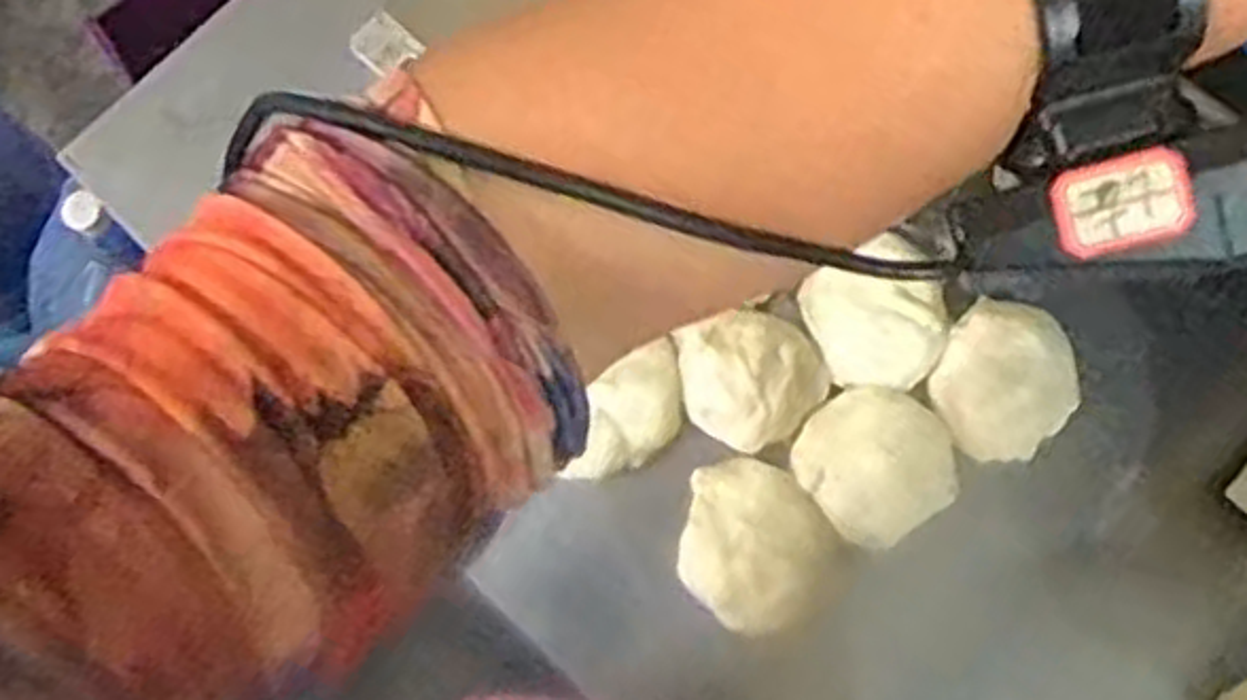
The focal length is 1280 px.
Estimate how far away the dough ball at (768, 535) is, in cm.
60.9
